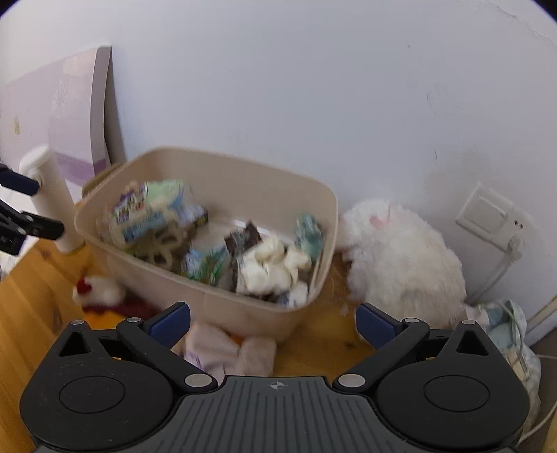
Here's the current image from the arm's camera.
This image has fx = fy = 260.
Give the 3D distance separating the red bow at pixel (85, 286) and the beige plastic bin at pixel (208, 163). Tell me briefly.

Somewhere around 22.0cm.

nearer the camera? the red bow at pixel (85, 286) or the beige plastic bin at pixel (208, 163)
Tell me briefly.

The closer one is the red bow.

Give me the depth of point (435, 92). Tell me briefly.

I'd estimate 26.9cm.

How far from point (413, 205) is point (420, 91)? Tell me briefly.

Just about 18.8cm.

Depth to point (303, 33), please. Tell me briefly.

I'd estimate 26.4cm.

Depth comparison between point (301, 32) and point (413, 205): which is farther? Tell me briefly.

Point (413, 205) is more distant.

